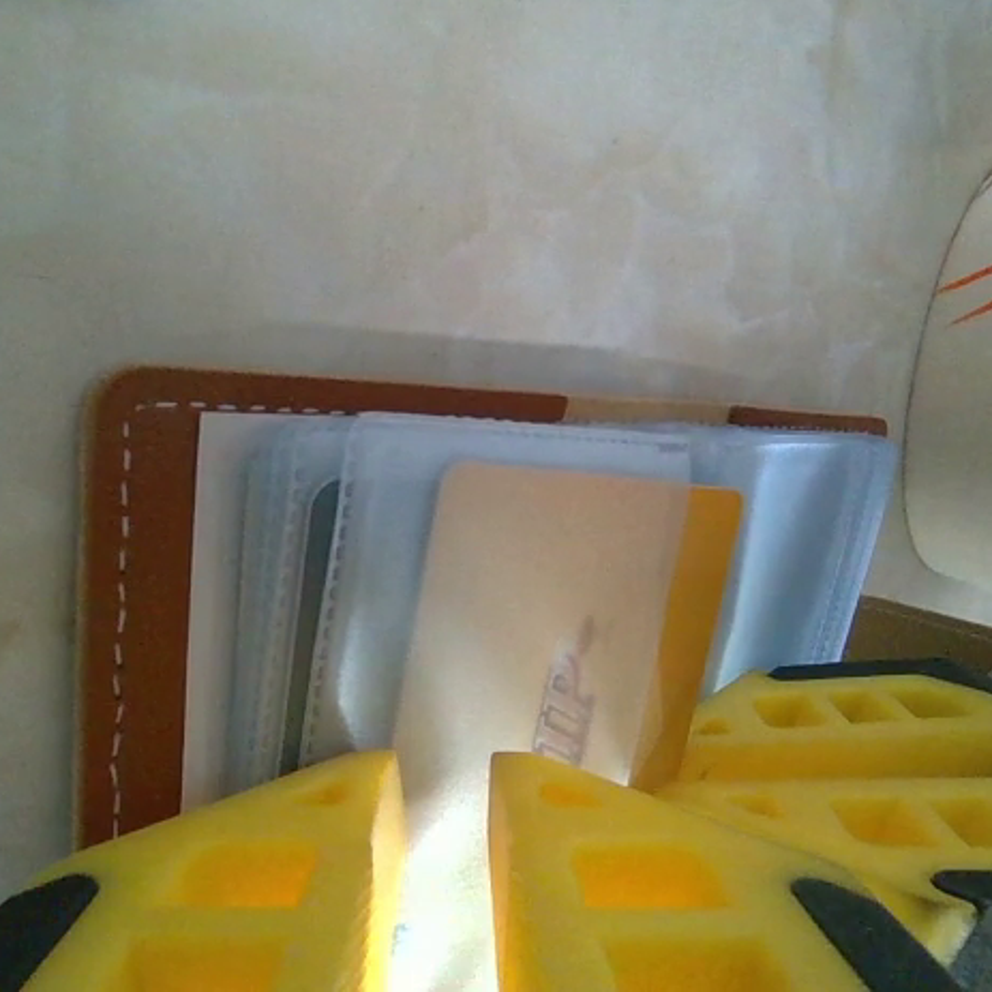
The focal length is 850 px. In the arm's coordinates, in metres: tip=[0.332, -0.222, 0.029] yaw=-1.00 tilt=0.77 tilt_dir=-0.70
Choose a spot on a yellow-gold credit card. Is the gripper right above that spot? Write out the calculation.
Yellow-gold credit card: pixel (562, 607)
Spot straight below the gripper: (424, 782)
Gap right in the image: about 0.020 m
Gap up in the image: about 0.017 m
Image right, in the arm's axes = (cos(yaw), sin(yaw)) = (cos(-1.00), sin(-1.00)) = (0.540, -0.841)
Image up, in the arm's axes = (-sin(yaw), cos(yaw)) = (0.841, 0.540)
Move = gap right * image right + gap up * image up = 0.020 * (0.540, -0.841) + 0.017 * (0.841, 0.540) = (0.025, -0.008) m
Target = tip + move = (0.332, -0.222) + (0.025, -0.008) = (0.357, -0.230) m
Length of the move = sqrt(0.025^2 + (-0.008)^2) = 0.026 m
Lined up (within 0.02 m)? 0.026 >= 0.02, so no
